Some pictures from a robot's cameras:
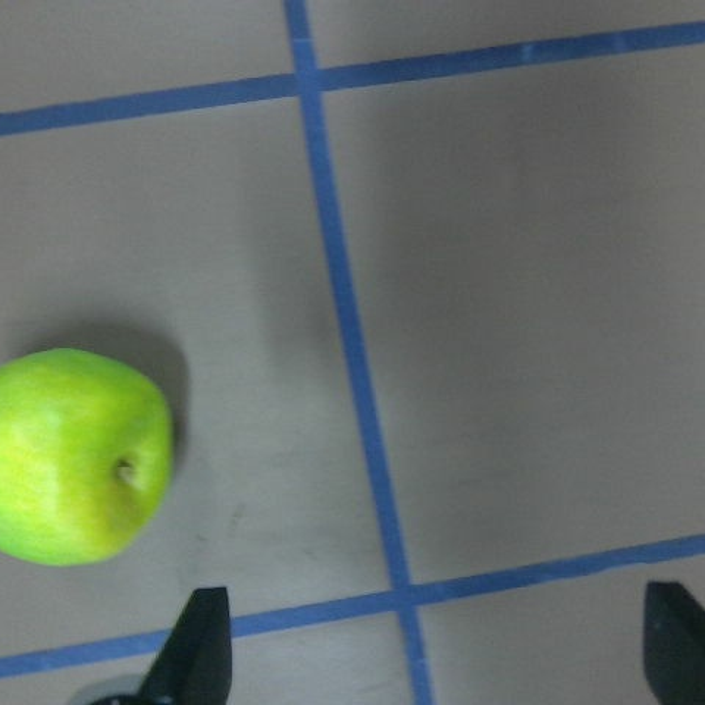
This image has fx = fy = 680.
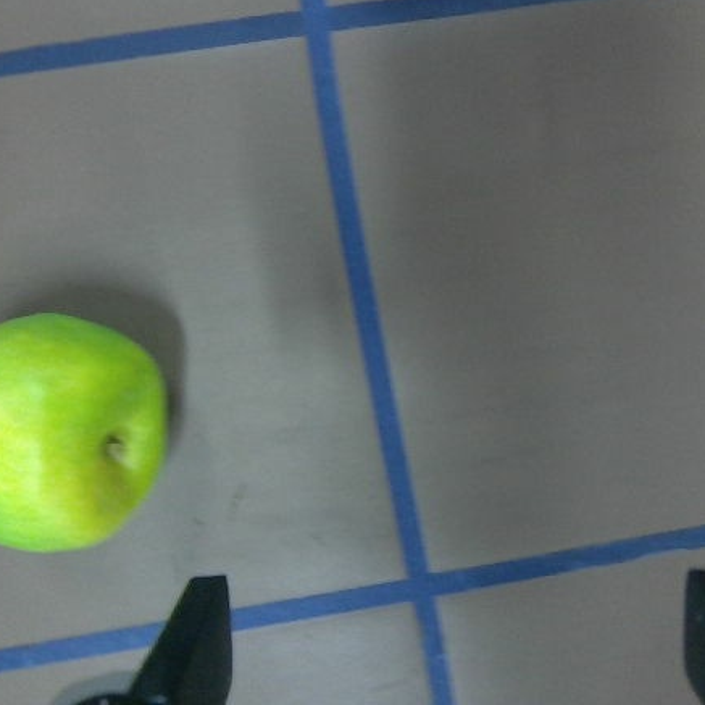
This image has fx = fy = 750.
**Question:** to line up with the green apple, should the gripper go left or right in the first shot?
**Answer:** left

